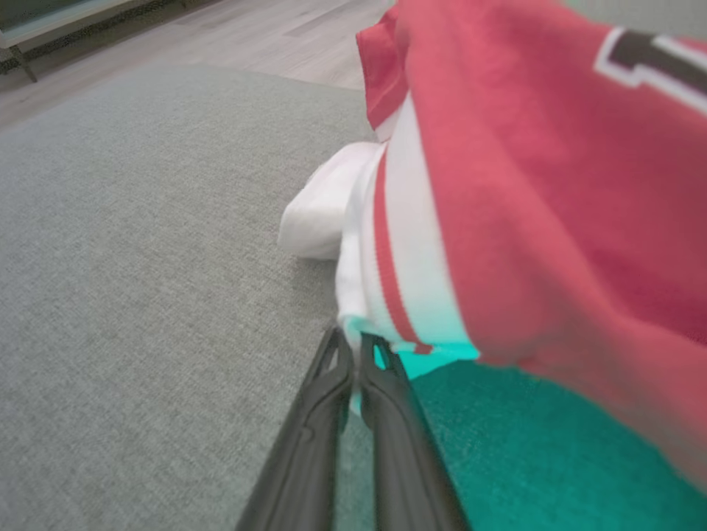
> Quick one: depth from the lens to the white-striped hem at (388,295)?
Roughly 8.0cm.
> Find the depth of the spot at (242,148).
Roughly 21.6cm.
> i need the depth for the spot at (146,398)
Roughly 11.1cm.
